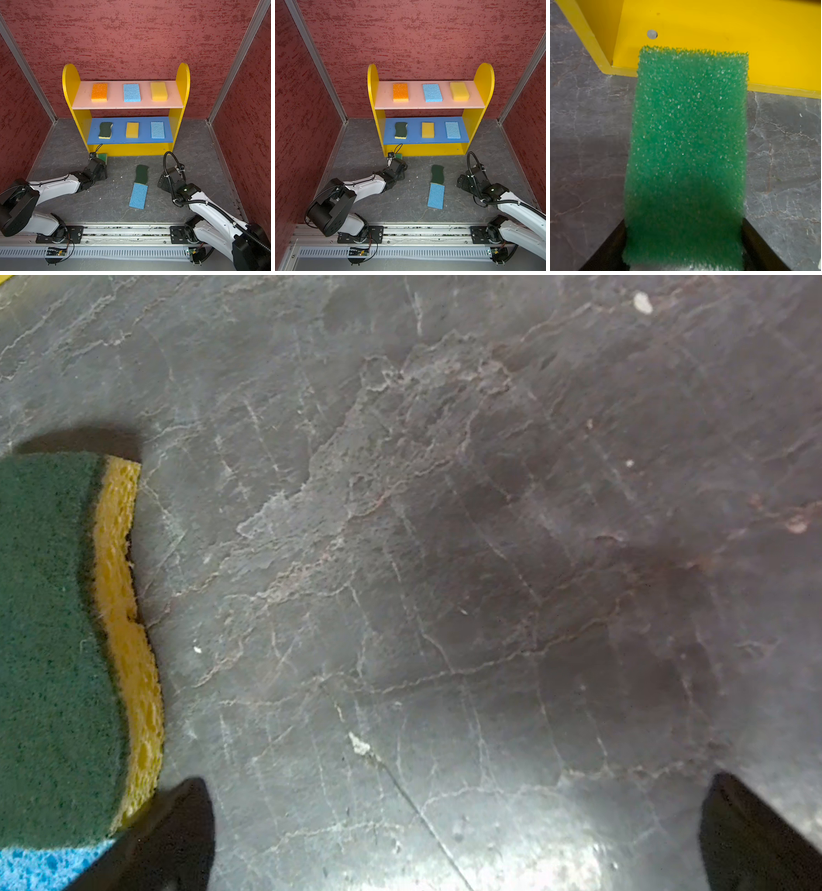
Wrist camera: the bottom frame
> Before grasping the scourer at [22, 649], should you move the gripper right?
A) No
B) Yes
A
